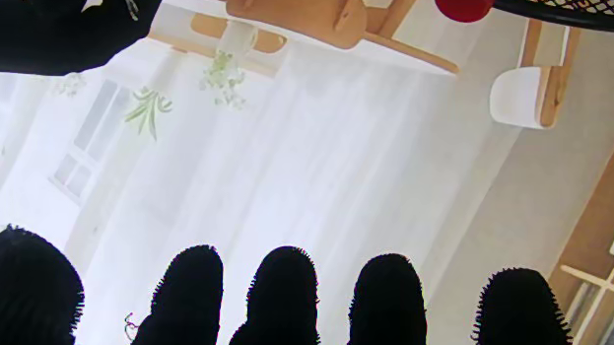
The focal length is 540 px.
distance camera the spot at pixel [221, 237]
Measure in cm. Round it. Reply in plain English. It's 52 centimeters away.
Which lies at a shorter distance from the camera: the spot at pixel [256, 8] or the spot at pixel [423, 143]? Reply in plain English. Looks like the spot at pixel [423, 143].
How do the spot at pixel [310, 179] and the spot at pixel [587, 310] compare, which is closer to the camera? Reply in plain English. the spot at pixel [587, 310]
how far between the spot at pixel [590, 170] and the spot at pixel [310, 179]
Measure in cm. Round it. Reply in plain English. ~22 centimeters
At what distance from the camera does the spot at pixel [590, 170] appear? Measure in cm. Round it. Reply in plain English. Roughly 40 centimeters from the viewpoint.
